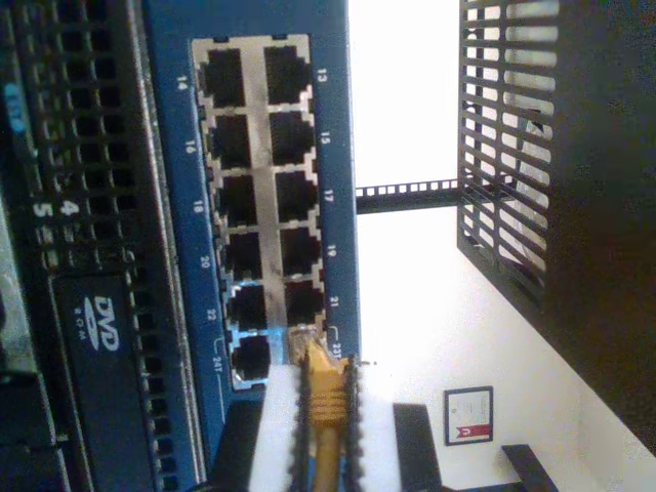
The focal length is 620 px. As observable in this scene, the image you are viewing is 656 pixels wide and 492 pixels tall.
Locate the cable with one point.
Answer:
[325, 410]

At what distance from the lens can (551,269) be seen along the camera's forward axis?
0.392 metres

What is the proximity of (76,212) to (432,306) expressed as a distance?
8.969 ft

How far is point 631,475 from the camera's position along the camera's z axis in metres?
2.773

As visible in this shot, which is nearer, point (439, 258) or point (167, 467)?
point (167, 467)

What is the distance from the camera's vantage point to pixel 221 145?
0.142 metres

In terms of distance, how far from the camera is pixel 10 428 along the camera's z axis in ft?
0.475

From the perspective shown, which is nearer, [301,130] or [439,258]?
[301,130]

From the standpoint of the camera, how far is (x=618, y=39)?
0.298 meters

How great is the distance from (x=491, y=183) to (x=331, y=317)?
36.3cm

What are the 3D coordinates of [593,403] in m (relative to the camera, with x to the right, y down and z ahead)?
(1.208, 0.747, 2.943)

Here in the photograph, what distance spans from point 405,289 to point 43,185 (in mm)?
2669

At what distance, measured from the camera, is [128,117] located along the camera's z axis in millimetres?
129

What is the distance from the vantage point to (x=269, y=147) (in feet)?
0.470

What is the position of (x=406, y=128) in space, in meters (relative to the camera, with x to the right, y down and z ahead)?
(0.104, -0.170, 0.920)

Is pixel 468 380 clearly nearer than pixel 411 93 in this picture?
No

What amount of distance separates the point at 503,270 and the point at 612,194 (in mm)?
168

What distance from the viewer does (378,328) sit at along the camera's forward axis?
2.807 meters
